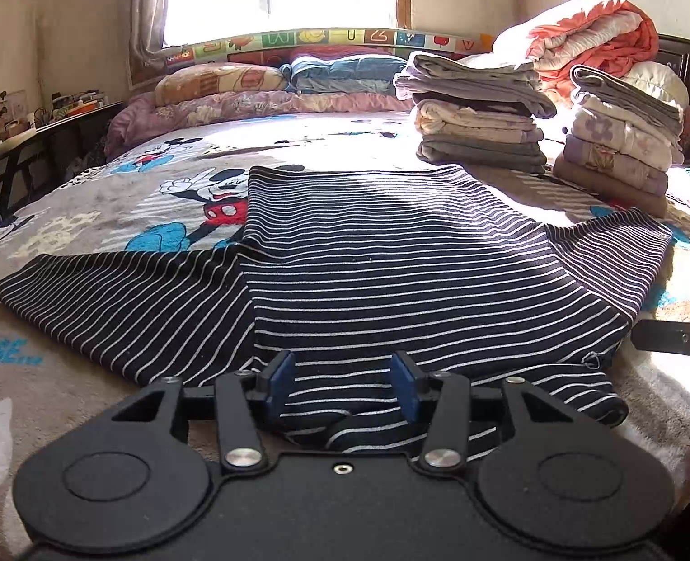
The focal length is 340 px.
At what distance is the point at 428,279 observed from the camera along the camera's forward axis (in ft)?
0.79

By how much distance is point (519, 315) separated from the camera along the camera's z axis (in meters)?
0.20

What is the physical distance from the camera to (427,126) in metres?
0.52

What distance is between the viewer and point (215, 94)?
116.5 cm

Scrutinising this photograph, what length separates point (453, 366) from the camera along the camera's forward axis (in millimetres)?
172

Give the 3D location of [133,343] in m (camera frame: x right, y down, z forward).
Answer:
(-0.137, 0.041, 0.185)

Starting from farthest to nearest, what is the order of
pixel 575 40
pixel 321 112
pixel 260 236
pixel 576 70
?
pixel 321 112 → pixel 575 40 → pixel 576 70 → pixel 260 236

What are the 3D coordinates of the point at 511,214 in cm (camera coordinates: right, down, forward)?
(17.6, -7.0, 32.2)

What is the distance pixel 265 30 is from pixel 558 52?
1389 millimetres

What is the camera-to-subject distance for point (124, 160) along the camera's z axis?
78.5 centimetres

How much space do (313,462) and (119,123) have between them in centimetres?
165.8

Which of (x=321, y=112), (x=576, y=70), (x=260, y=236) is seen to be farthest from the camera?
(x=321, y=112)

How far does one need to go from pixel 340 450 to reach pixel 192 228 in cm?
29.3

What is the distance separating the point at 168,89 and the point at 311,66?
626 mm

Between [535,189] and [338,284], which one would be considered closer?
[338,284]

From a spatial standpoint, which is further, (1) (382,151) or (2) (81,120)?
(2) (81,120)

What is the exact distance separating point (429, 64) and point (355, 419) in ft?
1.74

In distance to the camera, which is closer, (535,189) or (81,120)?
(535,189)

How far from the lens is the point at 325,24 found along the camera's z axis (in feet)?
4.75

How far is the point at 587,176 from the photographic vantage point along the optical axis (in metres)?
0.47

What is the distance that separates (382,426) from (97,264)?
0.979 ft

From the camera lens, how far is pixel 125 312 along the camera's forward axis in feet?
0.69

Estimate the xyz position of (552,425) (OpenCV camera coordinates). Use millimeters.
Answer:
(48, 33, 62)
